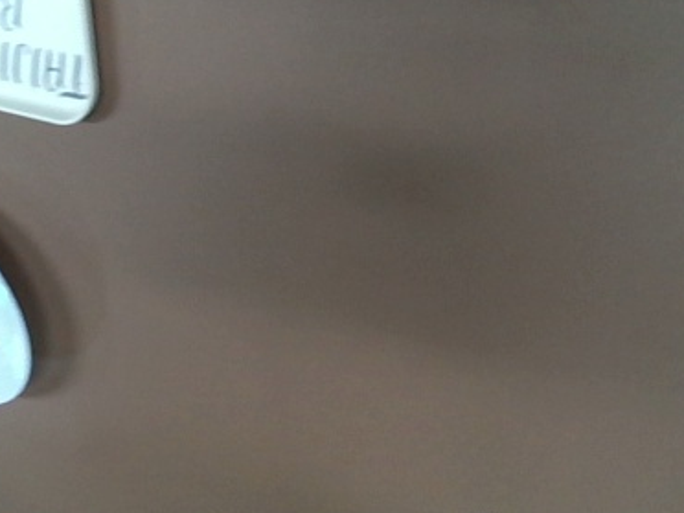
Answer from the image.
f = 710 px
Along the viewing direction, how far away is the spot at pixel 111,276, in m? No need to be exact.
I'd estimate 0.55 m.
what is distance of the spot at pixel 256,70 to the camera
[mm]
About 416 mm from the camera.
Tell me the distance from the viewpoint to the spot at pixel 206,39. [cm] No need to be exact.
Close to 42 cm.
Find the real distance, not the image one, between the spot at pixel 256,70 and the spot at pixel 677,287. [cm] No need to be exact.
About 26 cm.
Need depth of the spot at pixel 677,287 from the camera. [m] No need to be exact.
0.37 m or so.
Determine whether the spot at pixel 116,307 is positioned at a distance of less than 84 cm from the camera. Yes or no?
yes
